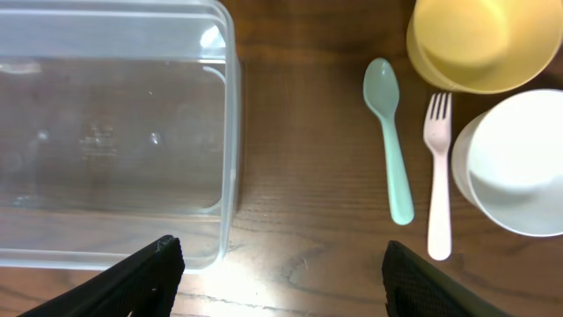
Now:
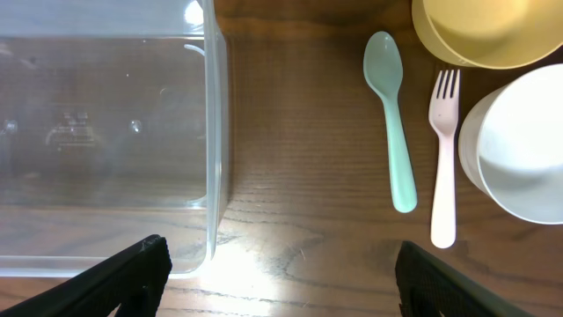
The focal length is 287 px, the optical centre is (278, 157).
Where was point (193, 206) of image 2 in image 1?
[204, 214]
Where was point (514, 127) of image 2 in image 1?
[502, 146]
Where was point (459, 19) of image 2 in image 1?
[449, 50]
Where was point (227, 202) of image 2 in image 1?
[236, 210]
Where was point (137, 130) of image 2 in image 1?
[156, 142]
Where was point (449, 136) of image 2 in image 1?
[443, 154]
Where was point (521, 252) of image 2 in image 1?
[515, 266]
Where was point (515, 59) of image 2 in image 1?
[499, 84]
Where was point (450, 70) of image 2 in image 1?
[442, 94]
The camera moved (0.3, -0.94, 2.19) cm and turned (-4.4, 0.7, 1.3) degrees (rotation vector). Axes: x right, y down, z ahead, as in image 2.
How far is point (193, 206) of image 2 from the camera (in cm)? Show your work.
Match in image 1: (204, 214)
Lens distortion: small
Without the rotation = (204, 214) rotated by (4.4, -0.7, -1.3) degrees = (202, 193)
Parallax in y = 193 - 206 = -13 px
Pixels from centre = 193 - 157 = 36 px
Depth = (focal length × move down - pixels from centre × move ahead) / parallax = (287 × (-0.94) - 36 × 2.19) / (-13) = (-269.78 - 78.84) / (-13) = -348.62 / (-13) = 26.8 cm
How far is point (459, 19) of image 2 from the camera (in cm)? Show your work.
Match in image 1: (449, 50)
Lens distortion: small
Without the rotation = (449, 50) rotated by (4.4, -0.7, -1.3) degrees = (447, 21)
Parallax in x = 447 - 459 = -12 px
Pixels from centre = 447 - 278 = 169 px
Depth = (focal length × move right - pixels from centre × move ahead) / parallax = (287 × 0.3 - 169 × 2.19) / (-12) = (86.1 - 370.11) / (-12) = -284.01 / (-12) = 23.7 cm
